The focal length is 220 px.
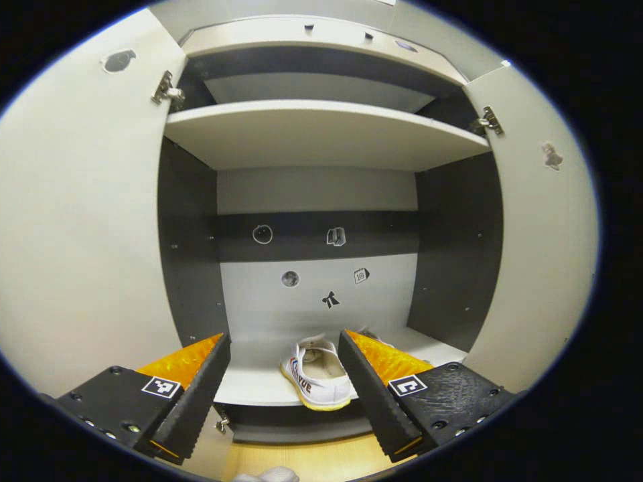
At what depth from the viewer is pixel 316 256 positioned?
1.609 feet

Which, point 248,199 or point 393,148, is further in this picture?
point 248,199

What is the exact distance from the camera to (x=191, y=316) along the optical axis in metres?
0.275

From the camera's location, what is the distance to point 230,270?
452 millimetres

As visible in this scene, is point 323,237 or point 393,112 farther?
point 323,237

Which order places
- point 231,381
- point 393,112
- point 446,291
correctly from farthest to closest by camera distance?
point 446,291 > point 231,381 > point 393,112

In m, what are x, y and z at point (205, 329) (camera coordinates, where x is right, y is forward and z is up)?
(-0.206, 0.317, -0.184)

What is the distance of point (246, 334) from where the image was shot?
47.5 cm

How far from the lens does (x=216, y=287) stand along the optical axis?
0.407 metres

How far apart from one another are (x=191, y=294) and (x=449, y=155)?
548 millimetres

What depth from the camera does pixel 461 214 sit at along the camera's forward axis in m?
0.377

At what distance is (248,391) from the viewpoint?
0.867 feet

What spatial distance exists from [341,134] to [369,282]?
0.395 meters

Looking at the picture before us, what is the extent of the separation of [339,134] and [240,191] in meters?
0.268

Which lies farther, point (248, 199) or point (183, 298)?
point (248, 199)

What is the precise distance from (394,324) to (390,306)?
76 millimetres

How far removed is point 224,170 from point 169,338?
408mm

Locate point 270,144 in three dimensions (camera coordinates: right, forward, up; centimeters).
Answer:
(-7.7, 31.1, 18.0)

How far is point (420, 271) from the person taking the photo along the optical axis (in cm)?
53.1

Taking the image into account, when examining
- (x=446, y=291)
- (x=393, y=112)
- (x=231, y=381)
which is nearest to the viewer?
(x=393, y=112)

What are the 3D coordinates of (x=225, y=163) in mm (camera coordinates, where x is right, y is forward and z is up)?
(-193, 385, 185)

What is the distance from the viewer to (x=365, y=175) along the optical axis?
0.498 meters

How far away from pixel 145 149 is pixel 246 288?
0.400 m
